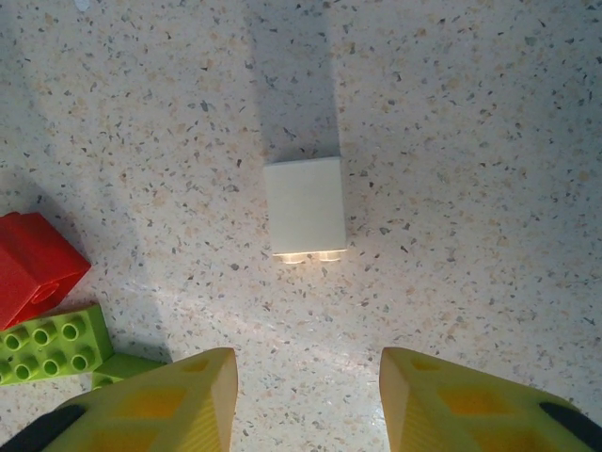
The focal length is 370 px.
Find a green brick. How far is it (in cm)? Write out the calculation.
Position in the image: (66, 344)
Opposite edges: (45, 318), (58, 375)
Apparent span = √((58 - 45)² + (375 - 318)²) = 58 px
Physical span ≈ 2.9 cm
Depth = focal length × physical span / apparent span = 370 × 2.9 / 58 = 18.5 cm
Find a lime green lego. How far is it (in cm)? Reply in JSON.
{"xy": [122, 366], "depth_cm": 17.8}
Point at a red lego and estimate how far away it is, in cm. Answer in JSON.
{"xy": [42, 267], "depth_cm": 15.9}
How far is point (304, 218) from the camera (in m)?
0.15
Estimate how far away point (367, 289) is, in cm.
16.8
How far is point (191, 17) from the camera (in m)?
0.16
